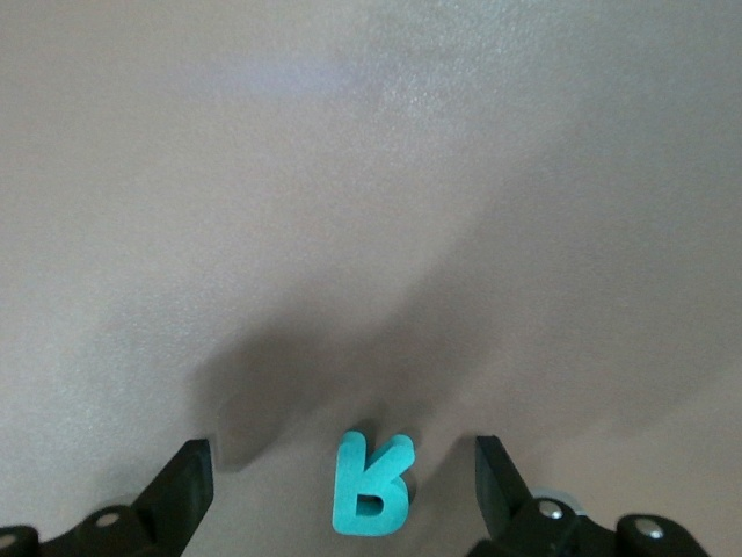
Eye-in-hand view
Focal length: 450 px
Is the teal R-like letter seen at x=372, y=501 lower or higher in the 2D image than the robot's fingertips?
lower
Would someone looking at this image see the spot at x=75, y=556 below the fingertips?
yes
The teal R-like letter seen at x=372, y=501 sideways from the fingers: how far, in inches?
0.4 in to the right
